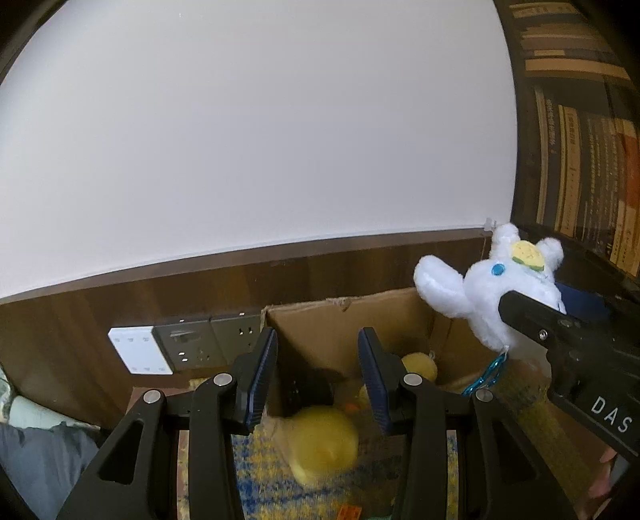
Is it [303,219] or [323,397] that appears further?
[303,219]

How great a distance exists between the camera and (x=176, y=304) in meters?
0.27

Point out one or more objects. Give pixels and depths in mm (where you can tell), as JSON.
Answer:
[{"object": "cardboard box", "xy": [344, 320], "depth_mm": 289}, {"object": "yellow cup", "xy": [322, 446]}, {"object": "yellow plush", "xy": [418, 366], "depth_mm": 274}]

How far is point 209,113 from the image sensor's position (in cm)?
22.2

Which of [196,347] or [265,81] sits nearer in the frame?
[265,81]

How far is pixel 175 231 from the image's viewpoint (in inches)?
10.72

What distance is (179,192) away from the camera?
0.832ft

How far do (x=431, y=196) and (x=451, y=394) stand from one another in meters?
0.32

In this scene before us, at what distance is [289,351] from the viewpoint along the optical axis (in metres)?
0.30

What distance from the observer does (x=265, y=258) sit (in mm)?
274

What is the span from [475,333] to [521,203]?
15.86 inches

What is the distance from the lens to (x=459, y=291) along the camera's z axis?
135 millimetres

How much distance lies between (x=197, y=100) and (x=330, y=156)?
177 mm

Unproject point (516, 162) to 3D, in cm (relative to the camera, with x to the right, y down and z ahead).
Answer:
(38.5, -21.0, 32.5)

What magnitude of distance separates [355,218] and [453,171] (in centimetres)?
17.8

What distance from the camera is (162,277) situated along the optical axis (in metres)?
0.25

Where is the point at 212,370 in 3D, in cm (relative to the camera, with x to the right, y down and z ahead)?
(-15.7, 14.8, 32.4)

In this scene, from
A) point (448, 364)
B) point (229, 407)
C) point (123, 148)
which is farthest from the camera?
point (448, 364)
